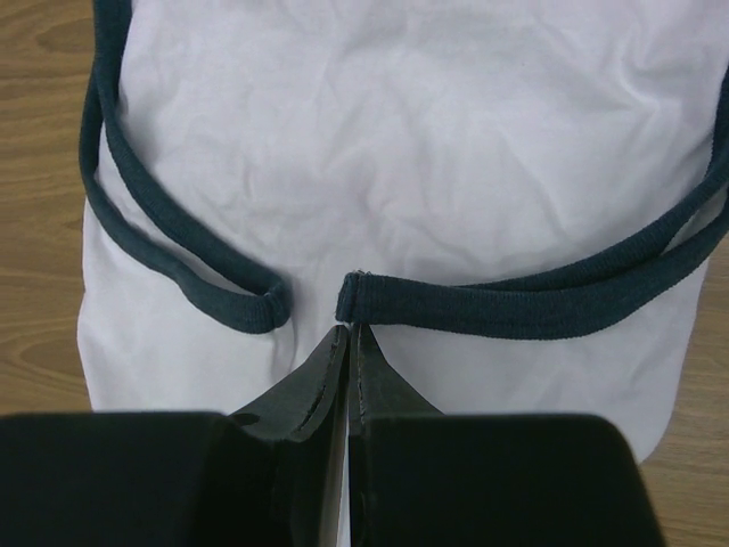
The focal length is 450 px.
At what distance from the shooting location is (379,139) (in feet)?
0.60

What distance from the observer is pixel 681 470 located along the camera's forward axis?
0.539 ft

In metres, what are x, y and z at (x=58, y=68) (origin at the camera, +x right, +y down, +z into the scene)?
(-0.157, -0.106, 0.227)

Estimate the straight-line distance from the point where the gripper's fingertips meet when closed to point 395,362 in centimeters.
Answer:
3.8

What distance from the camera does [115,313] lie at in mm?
222

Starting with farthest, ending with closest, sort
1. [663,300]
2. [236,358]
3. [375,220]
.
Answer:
[236,358] → [375,220] → [663,300]

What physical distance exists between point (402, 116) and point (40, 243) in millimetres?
210

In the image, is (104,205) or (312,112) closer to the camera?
(312,112)

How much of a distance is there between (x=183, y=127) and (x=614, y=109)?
0.18 m

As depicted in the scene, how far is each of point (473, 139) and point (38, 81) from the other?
0.23m

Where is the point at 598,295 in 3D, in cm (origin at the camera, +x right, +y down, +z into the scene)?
(7.7, 0.6, 14.9)

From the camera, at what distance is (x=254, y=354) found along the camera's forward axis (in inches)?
8.10

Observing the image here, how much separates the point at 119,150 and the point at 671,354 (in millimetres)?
241

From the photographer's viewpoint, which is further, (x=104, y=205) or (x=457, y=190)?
(x=104, y=205)

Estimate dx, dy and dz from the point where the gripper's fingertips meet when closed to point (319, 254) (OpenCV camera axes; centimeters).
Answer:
(-1.5, -2.9, 4.5)

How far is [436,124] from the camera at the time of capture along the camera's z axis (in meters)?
0.17

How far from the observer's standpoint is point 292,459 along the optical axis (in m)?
0.04

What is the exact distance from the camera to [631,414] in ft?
0.53

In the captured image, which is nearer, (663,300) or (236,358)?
(663,300)

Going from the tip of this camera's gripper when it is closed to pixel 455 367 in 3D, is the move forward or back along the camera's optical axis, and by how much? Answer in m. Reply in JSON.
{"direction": "forward", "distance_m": 0.026}

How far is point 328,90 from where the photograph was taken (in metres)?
0.19

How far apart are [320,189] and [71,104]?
0.14 metres

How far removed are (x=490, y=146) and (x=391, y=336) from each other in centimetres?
8.2

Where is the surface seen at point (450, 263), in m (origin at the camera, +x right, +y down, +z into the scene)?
(0.033, -0.005, 0.178)

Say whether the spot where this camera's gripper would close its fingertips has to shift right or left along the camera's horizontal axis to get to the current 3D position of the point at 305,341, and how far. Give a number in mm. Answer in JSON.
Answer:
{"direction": "left", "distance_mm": 22}

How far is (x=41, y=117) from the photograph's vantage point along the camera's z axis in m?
0.23

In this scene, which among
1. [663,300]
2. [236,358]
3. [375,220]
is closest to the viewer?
[663,300]
